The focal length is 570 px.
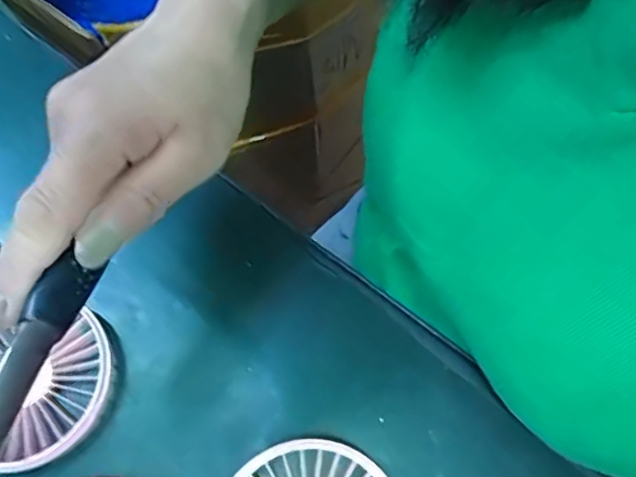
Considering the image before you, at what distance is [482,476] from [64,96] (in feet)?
0.81

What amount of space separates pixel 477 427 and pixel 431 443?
0.02 meters

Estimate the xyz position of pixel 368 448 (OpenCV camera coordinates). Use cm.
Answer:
(2.5, 10.4, 27.3)

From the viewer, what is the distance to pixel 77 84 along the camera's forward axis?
0.728ft

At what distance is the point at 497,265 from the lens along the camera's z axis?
0.756 ft

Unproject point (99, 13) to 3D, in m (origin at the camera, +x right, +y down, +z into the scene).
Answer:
(-0.300, -0.309, 0.816)

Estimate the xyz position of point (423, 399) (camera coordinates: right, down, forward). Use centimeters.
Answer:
(5.4, 8.2, 28.4)

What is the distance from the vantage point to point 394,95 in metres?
0.24

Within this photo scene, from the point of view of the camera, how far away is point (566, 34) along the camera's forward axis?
0.18 m

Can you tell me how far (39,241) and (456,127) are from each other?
162 mm

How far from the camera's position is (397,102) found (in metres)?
0.24

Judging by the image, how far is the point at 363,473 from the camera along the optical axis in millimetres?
264

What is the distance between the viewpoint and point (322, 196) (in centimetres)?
87.0

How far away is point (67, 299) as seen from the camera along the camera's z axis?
20.8 cm

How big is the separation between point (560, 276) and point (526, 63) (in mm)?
77

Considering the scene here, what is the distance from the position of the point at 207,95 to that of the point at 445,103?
9.3cm

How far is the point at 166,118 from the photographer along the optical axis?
21.6 cm
